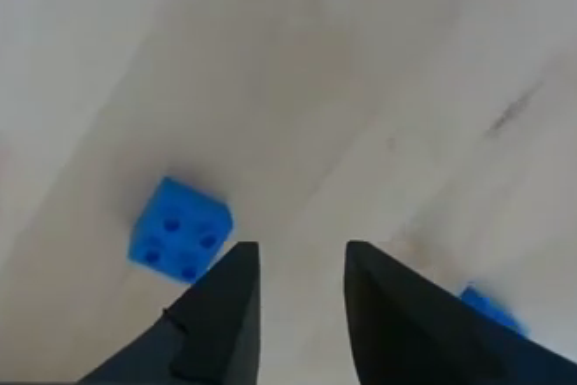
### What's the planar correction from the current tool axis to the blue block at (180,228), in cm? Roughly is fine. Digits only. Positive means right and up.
-4, -4

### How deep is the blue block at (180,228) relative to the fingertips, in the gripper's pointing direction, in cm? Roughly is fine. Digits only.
11

